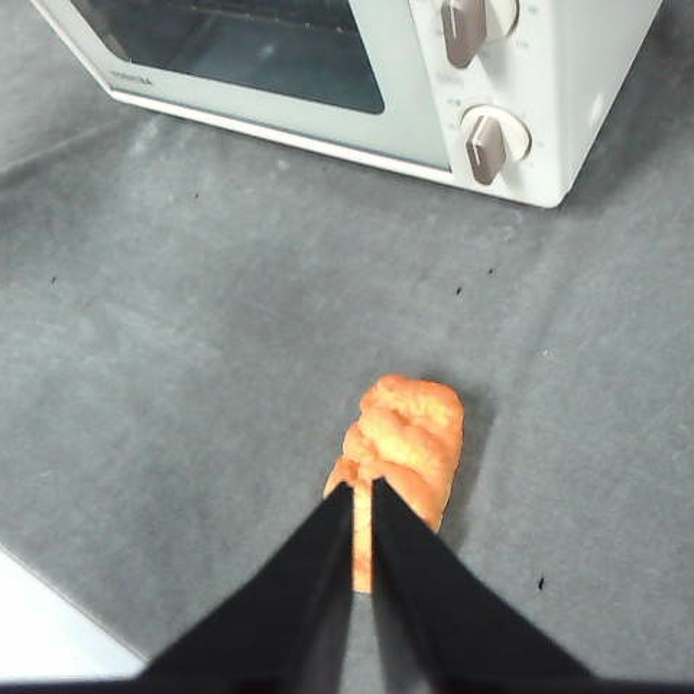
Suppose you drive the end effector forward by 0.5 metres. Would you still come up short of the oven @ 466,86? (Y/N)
N
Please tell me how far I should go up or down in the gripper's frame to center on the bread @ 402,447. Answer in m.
down by 0.090 metres
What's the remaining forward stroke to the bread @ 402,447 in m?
about 0.175 metres
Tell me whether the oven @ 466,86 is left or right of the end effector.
right
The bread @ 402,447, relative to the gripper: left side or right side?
right
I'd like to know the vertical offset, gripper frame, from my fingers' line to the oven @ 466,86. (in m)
up by 0.074 metres
